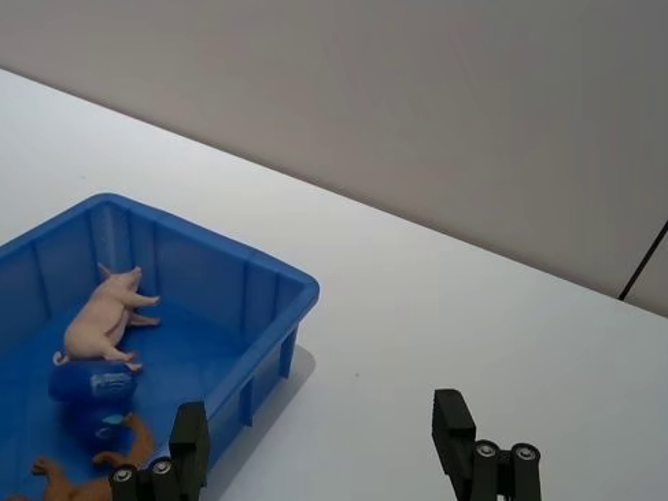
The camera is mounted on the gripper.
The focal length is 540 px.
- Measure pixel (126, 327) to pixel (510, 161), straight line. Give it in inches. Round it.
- They're about 14 in apart.
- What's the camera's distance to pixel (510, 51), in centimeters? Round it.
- It's roughly 46 cm from the lens.
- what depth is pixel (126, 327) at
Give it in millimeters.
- Pixel (126, 327) sits about 377 mm away.
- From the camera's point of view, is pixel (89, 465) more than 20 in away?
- no
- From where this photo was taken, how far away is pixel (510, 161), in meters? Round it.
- It's roughly 0.50 m from the lens.
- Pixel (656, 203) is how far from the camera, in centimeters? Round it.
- Estimated at 46 cm.
